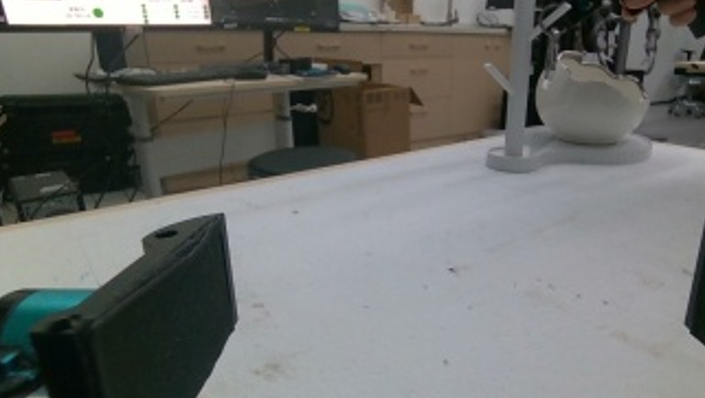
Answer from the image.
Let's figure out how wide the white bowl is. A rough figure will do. roughly 12 cm
